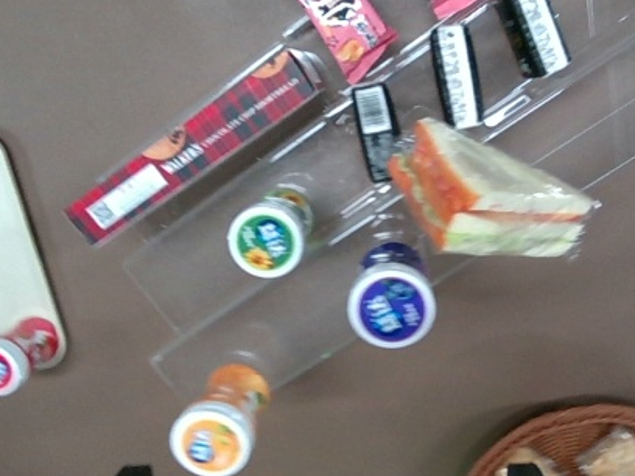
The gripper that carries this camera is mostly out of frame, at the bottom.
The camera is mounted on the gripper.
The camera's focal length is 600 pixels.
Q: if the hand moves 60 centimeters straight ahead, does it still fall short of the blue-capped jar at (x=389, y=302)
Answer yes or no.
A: No.
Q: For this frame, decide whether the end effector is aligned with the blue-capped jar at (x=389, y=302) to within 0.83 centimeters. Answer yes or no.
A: No.
